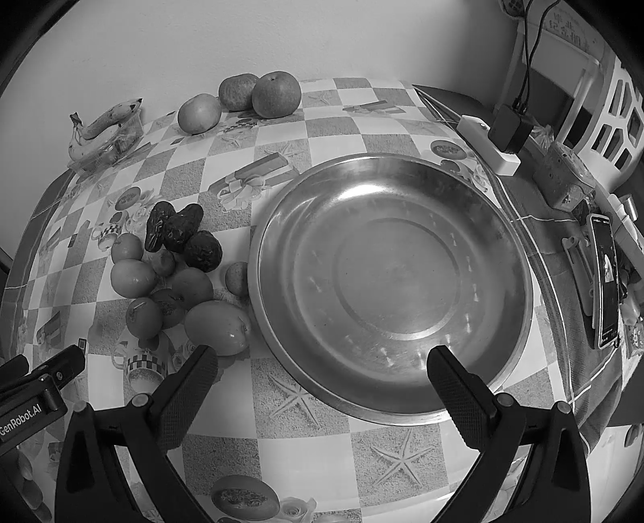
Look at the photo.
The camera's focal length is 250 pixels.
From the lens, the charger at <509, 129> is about 20.6 cm away.
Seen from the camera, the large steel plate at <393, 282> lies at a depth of 19.4 cm.
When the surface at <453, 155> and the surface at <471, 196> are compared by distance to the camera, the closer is the surface at <471, 196>.
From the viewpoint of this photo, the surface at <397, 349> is 17.1 cm away.
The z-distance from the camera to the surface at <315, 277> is 19.6 cm.
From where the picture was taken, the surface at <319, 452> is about 13.9 cm away.
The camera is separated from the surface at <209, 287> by 17.6 cm.
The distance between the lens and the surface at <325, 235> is 21.2 cm.
